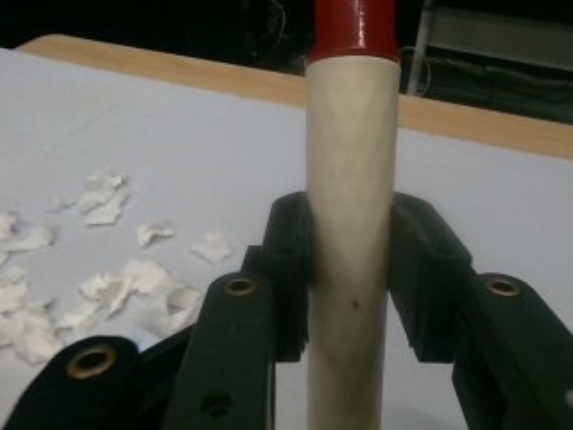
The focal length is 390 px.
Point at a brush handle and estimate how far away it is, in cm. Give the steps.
Position in the image: (351, 206)
Edges: (312, 215), (389, 215)
Apparent span = 389 - 312 = 77 px
Real span: about 1.9 cm
Depth = focal length * real span / apparent span = 390 * 1.9 / 77 = 9.6 cm
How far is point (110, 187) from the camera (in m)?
0.32
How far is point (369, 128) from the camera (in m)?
0.09
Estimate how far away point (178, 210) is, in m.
0.30
